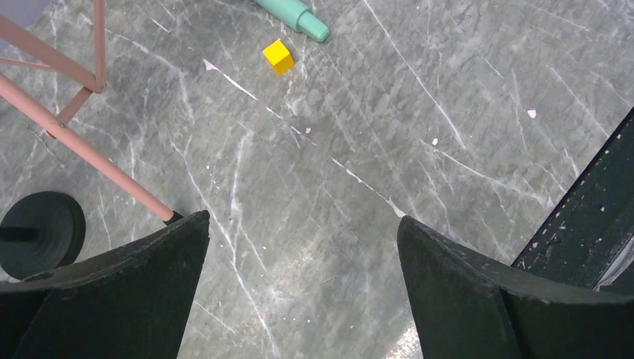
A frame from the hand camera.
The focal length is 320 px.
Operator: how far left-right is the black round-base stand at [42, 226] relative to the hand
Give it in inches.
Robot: left 12.8
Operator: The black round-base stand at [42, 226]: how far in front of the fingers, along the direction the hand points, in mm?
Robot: 117
